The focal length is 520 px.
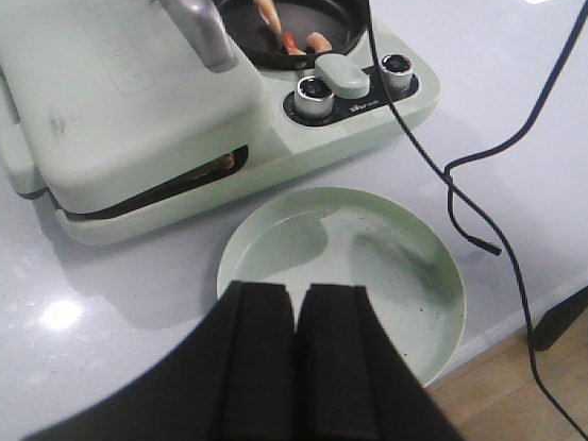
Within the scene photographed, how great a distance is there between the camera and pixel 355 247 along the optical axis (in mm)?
432

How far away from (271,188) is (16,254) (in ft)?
0.69

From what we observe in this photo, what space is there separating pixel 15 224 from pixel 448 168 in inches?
15.00

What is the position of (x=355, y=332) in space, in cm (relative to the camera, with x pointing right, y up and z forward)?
(1.1, -2.0, 9.7)

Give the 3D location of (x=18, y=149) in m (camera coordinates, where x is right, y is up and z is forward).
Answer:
(-0.187, 0.048, 0.357)

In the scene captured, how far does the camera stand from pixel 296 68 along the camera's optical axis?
47.1 centimetres

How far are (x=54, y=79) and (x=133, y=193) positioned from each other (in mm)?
108

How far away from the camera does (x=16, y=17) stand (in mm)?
424

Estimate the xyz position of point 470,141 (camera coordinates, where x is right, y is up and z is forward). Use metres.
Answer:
(0.177, 0.079, 0.521)

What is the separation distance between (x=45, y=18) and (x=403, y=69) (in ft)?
0.99

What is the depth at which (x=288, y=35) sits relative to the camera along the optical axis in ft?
1.67

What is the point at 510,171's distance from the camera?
0.50 meters

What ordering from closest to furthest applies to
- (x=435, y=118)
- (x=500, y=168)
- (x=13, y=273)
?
(x=13, y=273) → (x=500, y=168) → (x=435, y=118)

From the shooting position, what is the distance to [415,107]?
1.508 feet

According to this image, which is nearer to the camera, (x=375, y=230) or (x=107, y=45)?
(x=107, y=45)

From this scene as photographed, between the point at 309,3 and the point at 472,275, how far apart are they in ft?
1.08

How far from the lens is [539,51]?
0.62 metres

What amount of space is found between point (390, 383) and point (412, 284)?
34.0 cm

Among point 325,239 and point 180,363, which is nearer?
point 180,363

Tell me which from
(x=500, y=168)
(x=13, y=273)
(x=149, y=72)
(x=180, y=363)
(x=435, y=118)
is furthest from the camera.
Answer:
(x=435, y=118)

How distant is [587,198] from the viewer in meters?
0.49

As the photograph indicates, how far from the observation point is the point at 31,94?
37.4 cm

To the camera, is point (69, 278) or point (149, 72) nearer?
point (149, 72)
